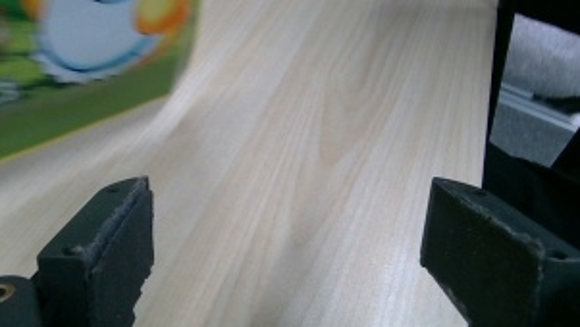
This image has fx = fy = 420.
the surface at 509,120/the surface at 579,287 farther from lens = the surface at 509,120
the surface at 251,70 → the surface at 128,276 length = 5.9 inches
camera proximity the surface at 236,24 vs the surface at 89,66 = the surface at 89,66
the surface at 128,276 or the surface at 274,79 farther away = the surface at 274,79
